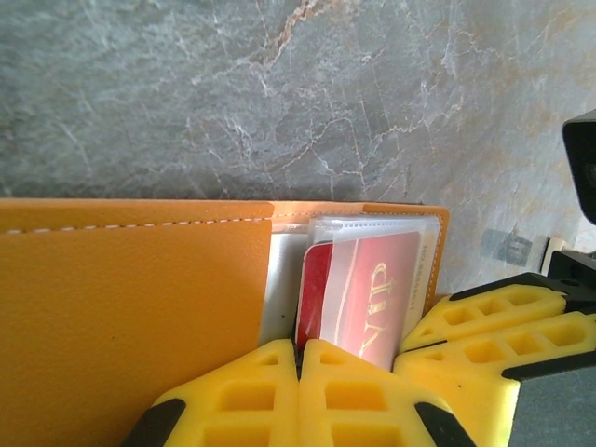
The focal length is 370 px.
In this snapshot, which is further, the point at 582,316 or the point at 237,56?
the point at 582,316

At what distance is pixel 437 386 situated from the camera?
0.12 metres

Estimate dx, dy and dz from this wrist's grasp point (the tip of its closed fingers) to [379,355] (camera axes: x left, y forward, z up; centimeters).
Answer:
(-2.7, 2.7, -0.9)

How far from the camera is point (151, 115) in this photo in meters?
0.06

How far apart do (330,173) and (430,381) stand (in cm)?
7.5

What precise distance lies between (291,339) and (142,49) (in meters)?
0.07

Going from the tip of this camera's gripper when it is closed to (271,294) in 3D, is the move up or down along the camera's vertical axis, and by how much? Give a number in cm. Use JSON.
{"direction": "up", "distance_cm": 1.8}

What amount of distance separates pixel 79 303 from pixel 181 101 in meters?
0.04

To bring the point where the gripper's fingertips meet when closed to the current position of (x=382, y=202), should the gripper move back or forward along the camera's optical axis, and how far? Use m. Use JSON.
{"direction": "forward", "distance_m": 0.031}

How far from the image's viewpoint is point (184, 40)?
65 mm

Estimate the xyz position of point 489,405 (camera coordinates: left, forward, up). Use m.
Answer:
(-0.056, 0.104, -0.052)

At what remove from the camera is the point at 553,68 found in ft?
0.82

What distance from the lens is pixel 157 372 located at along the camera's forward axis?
6.7 centimetres

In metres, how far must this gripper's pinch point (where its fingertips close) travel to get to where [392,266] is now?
0.04

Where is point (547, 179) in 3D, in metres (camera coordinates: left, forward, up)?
(-0.215, 0.308, 0.038)

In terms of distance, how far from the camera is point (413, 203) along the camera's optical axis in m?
0.14

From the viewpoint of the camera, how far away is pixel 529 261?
32.7 centimetres

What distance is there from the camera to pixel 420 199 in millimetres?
145

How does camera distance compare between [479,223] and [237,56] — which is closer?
[237,56]

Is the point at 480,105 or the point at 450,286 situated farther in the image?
the point at 450,286

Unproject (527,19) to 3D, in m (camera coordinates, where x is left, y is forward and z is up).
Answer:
(-0.124, 0.192, 0.108)

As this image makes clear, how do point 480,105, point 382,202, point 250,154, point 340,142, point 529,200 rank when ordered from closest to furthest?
point 250,154 → point 340,142 → point 382,202 → point 480,105 → point 529,200

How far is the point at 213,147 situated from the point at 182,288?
0.03 metres

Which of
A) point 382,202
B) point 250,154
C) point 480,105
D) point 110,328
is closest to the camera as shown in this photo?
point 110,328

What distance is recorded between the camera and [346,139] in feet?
0.34

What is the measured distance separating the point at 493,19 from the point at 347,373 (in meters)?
0.17
